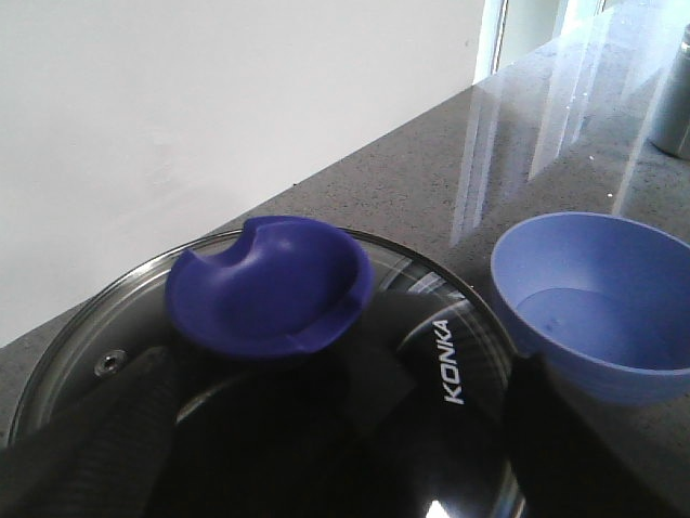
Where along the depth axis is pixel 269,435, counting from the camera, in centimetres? 16.4
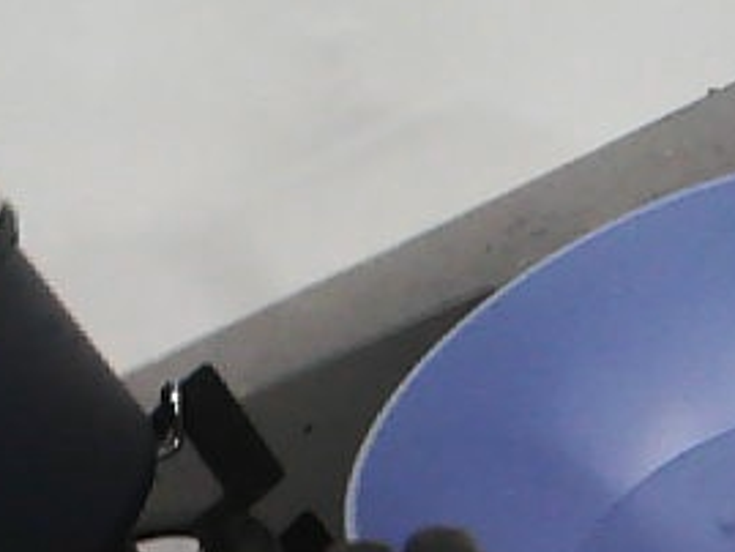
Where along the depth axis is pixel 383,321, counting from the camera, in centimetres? 55.1
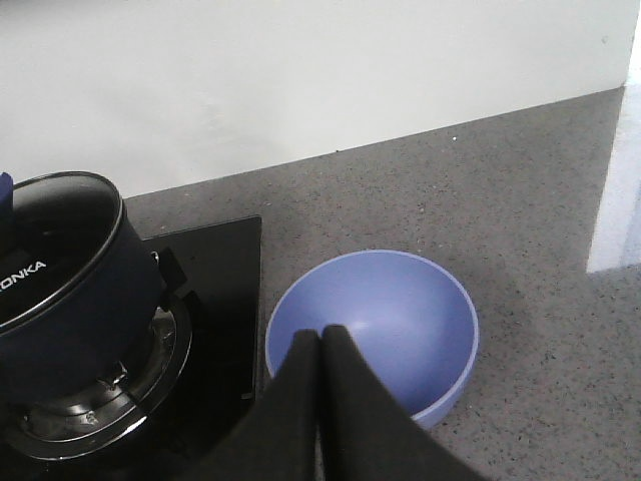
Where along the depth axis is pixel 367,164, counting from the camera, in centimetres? 60.6
